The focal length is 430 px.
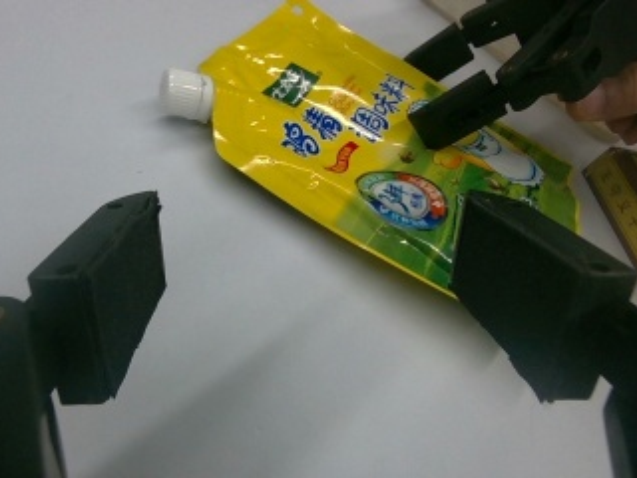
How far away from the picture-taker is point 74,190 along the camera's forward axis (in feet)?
0.539

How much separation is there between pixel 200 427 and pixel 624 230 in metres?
0.257

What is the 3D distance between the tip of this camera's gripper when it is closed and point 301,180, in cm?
8.3

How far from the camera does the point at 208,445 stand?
13.2 cm

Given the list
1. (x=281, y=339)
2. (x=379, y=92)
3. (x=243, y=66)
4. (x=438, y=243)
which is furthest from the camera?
(x=379, y=92)

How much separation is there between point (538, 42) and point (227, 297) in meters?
0.166

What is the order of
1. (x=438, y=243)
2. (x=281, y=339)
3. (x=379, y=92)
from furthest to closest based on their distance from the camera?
(x=379, y=92) > (x=438, y=243) > (x=281, y=339)

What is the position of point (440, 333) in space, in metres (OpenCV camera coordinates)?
(0.051, 0.040, 0.186)

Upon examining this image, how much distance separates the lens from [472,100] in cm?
20.6

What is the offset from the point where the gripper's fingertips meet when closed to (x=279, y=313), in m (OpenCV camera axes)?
(-0.010, 0.033, 0.058)

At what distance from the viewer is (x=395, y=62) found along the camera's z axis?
0.890 feet

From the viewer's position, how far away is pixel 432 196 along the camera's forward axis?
202mm

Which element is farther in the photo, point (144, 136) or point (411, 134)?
point (411, 134)

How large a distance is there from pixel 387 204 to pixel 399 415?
0.281 feet

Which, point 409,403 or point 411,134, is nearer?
point 409,403

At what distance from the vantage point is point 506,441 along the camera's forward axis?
0.555ft

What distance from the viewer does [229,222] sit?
7.13 inches

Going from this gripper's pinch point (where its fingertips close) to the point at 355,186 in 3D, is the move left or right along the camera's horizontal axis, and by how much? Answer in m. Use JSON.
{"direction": "right", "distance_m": 0.021}

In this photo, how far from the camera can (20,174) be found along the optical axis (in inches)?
6.30

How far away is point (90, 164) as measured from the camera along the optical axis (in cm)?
17.3

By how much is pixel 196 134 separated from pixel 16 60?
0.298ft

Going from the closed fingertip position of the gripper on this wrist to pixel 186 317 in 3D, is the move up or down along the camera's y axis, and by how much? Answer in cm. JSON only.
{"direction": "down", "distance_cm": 3.3}

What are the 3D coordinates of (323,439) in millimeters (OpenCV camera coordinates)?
(1, 67, 146)

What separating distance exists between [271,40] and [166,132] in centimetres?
9.4

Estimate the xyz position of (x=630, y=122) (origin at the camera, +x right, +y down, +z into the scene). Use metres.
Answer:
(0.166, -0.062, 0.245)

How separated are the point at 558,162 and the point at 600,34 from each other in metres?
0.097
